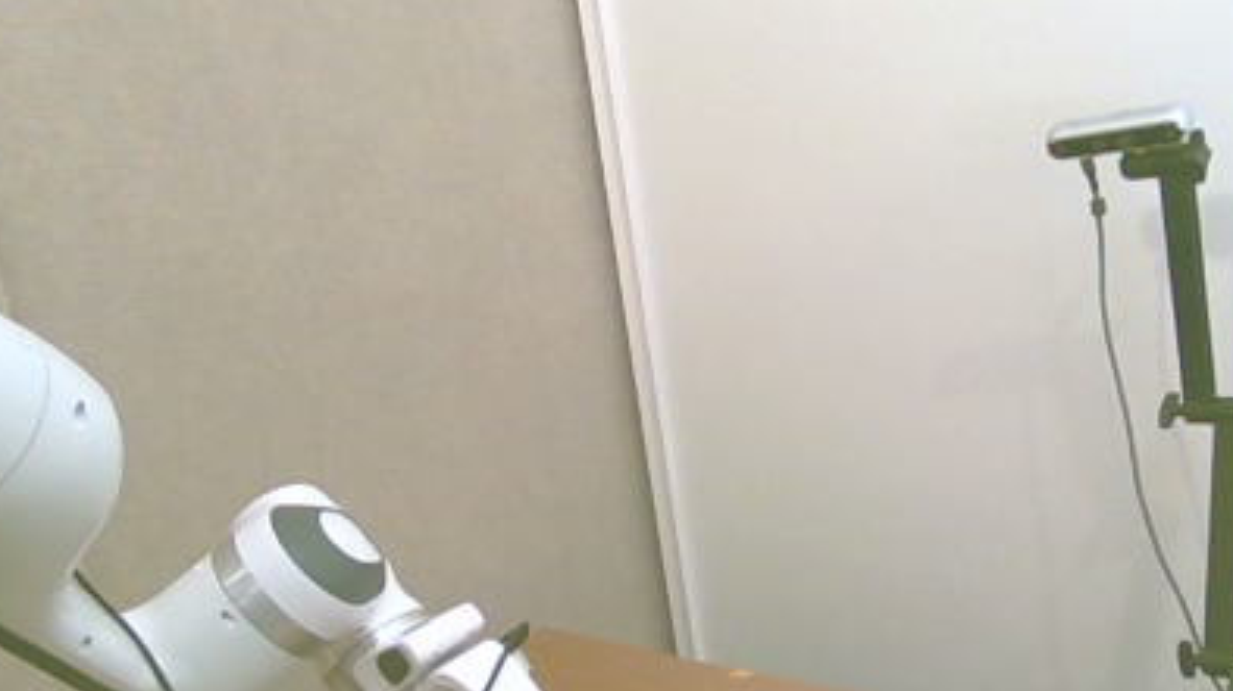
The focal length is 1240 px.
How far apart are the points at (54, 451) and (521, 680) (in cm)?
33.6
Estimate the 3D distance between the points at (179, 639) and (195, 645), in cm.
1.1
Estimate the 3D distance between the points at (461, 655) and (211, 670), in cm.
15.4
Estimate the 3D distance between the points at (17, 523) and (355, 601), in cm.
24.0
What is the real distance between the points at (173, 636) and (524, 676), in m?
0.22
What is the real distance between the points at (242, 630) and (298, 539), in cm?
6.5
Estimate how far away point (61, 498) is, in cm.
59.5
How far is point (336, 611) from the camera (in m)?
0.79
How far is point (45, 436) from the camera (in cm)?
57.7
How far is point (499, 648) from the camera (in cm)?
83.8
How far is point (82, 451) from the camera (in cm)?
59.7
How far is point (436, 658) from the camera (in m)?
0.83
